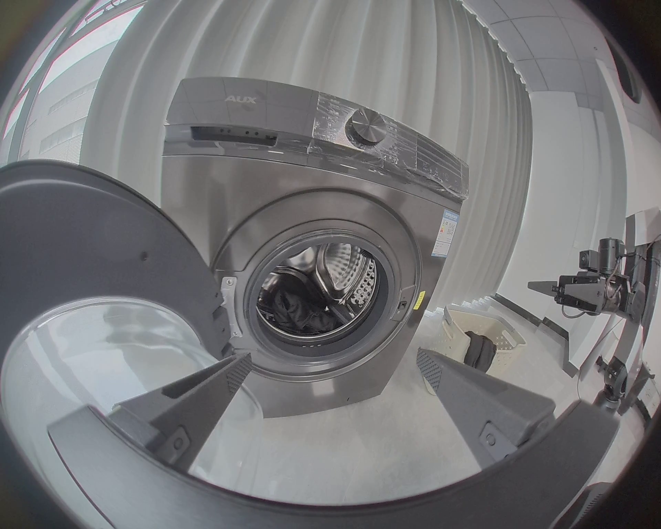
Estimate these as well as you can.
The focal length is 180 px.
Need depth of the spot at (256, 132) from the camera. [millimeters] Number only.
191
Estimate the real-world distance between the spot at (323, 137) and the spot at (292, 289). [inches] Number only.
19.8
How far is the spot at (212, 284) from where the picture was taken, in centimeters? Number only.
20.8
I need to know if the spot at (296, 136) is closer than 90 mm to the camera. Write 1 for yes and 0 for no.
0
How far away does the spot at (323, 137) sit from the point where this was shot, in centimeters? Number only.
21.6
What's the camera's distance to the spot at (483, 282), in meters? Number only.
1.456
